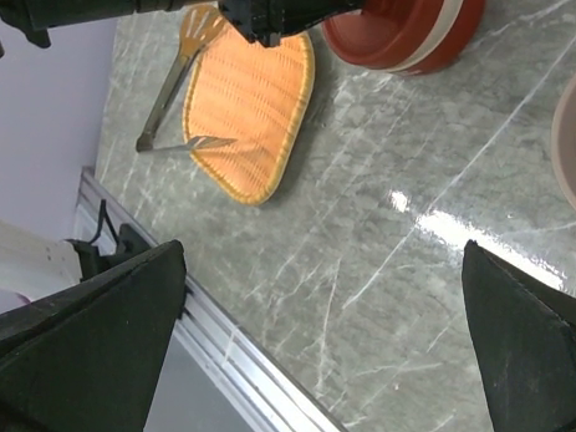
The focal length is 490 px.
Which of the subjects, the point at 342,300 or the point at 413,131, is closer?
the point at 413,131

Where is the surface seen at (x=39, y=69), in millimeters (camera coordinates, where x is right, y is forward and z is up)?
(-393, 804, 234)

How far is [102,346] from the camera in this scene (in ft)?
0.345

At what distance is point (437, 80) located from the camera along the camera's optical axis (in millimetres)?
372

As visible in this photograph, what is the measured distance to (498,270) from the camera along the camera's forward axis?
0.112 metres

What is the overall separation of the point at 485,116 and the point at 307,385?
12.39 inches

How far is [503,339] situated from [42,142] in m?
0.896

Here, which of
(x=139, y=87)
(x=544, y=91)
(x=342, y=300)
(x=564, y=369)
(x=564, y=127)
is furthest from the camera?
(x=139, y=87)

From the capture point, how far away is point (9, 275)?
1.699ft

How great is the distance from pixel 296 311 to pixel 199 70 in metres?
0.305

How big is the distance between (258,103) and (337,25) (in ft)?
0.612

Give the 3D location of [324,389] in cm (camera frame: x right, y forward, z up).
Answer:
(3.6, 48.3, -16.8)

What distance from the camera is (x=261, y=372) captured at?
554 millimetres

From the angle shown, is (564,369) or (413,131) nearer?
(564,369)

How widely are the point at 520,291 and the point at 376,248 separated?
330 millimetres

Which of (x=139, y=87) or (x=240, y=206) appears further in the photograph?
(x=139, y=87)

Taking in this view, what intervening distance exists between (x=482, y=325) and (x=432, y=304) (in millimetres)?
273

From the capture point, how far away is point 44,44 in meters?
0.264

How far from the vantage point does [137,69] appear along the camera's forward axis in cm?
75.7

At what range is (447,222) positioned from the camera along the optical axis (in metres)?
0.372

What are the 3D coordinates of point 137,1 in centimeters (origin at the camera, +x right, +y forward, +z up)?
(-7.4, 24.5, 10.6)

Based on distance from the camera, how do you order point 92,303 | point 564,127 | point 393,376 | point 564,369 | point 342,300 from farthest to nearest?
1. point 342,300
2. point 393,376
3. point 564,127
4. point 92,303
5. point 564,369

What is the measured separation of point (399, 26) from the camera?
31.1 centimetres
